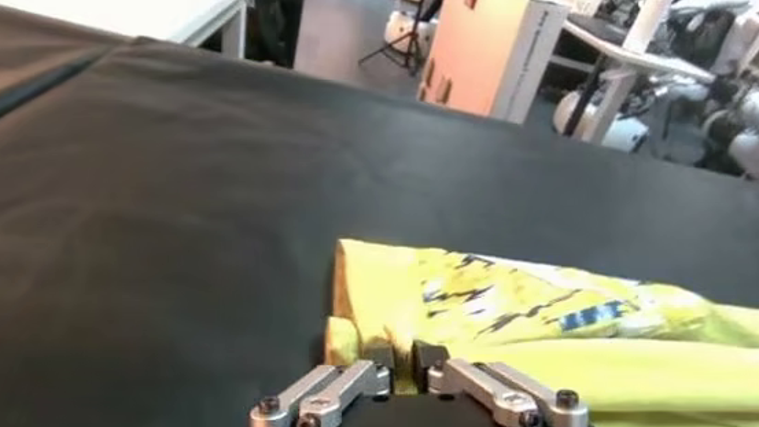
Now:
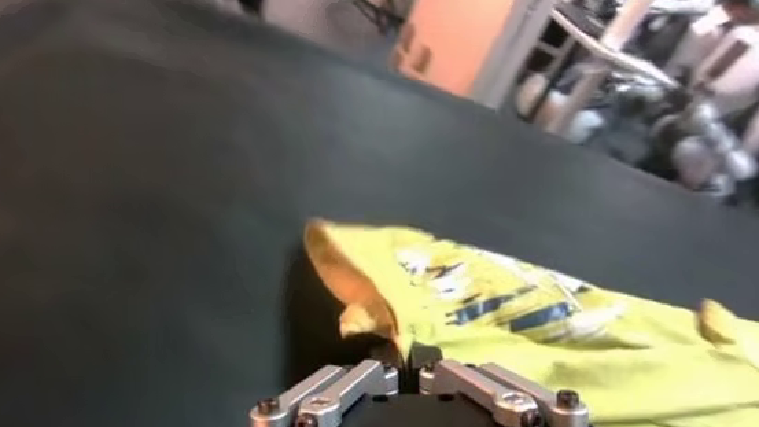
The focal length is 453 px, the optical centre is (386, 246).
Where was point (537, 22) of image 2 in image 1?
[549, 37]
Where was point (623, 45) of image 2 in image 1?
[649, 47]
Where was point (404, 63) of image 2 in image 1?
[427, 97]
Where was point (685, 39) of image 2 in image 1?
[730, 33]
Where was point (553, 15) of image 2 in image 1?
[568, 29]
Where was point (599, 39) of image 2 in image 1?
[621, 44]
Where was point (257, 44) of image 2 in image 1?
[252, 85]
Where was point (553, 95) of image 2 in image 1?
[588, 107]
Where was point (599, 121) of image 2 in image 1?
[643, 128]
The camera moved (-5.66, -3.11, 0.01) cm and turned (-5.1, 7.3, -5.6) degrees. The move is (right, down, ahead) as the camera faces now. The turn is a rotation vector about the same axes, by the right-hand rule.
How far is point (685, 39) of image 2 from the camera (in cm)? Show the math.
Match in image 1: (730, 33)
Lens distortion: small
Without the rotation = (730, 33) rotated by (5.1, -7.3, 5.6) degrees = (678, 34)
Parallax in x = 678 - 685 = -7 px, too small to triangulate
Depth ≈ 392.9 cm
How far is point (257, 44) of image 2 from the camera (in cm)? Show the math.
Match in image 1: (252, 85)
Lens distortion: small
Without the rotation = (252, 85) rotated by (5.1, -7.3, 5.6) degrees = (200, 13)
Parallax in x = 200 - 257 = -57 px
Pixels from centre = 200 - 386 = -186 px
Depth = (focal length · move right - pixels from centre · move ahead) / parallax = (453 · (-5.66) - (-186) · 0.01) / (-57) = (-2563.98 - (-1.86)) / (-57) = -2562.12 / (-57) = 44.9 cm
